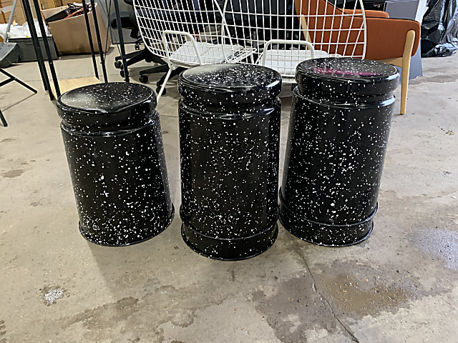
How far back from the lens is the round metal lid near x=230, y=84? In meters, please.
Somewhere near 1.382 m.
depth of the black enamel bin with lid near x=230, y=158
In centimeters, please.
About 145.7 cm.
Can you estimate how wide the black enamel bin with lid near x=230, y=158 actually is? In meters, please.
About 0.278 m, judging by the image.
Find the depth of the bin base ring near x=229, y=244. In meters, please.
That's 1.599 m.
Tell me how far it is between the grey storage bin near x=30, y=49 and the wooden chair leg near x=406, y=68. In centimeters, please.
It's about 288.2 cm.
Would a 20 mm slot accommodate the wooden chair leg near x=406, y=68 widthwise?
no
